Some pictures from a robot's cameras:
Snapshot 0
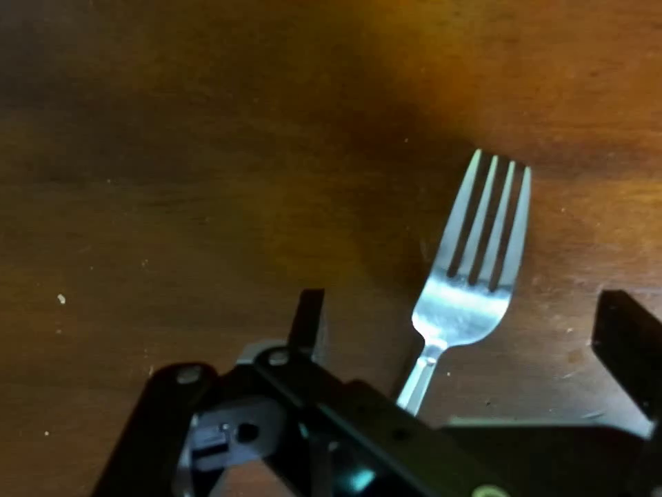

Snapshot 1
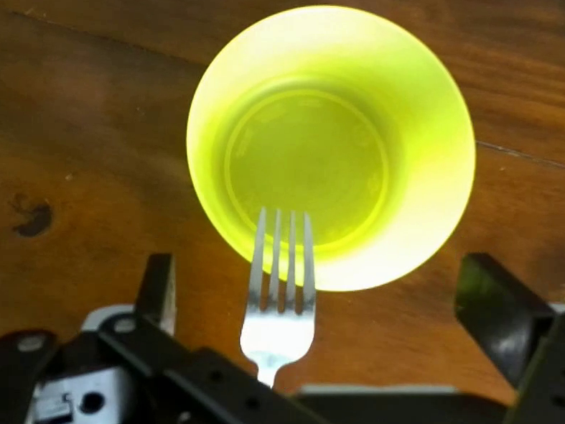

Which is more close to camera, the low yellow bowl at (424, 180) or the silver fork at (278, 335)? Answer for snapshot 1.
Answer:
the silver fork
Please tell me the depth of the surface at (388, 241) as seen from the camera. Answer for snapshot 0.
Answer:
around 169 millimeters
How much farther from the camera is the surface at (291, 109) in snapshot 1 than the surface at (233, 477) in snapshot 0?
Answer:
68 millimeters
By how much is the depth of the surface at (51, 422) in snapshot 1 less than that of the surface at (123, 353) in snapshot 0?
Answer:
86 millimeters
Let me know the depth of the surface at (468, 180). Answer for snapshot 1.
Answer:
around 226 millimeters
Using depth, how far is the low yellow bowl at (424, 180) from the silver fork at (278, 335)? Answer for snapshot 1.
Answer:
around 99 millimeters
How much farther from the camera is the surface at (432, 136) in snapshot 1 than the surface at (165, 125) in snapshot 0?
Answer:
77 millimeters
